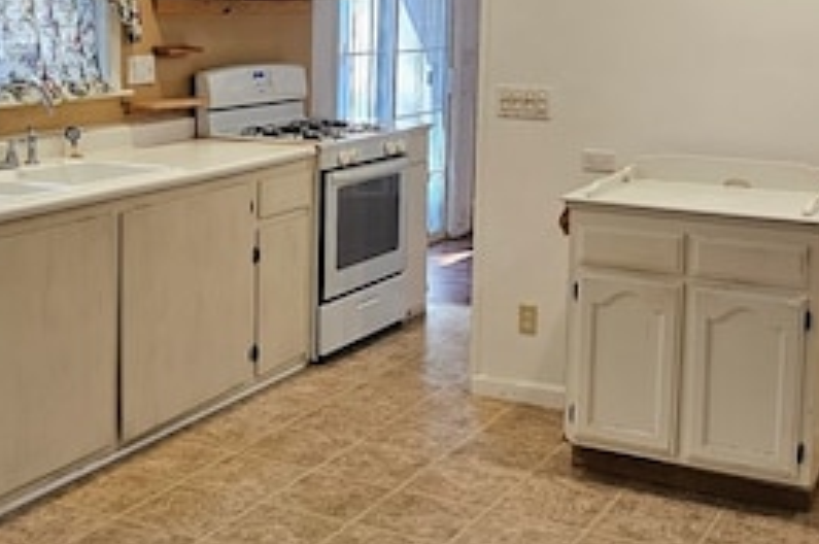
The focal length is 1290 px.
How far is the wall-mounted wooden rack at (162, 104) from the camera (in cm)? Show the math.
Endpoints: (123, 105), (201, 105)
Real span ≈ 30.9 cm
Span in pixels = 201 - 123 = 78 px
Distance from the camera = focal length · real span / span in pixels = 1290 · 30.9 / 78 = 511.0 cm
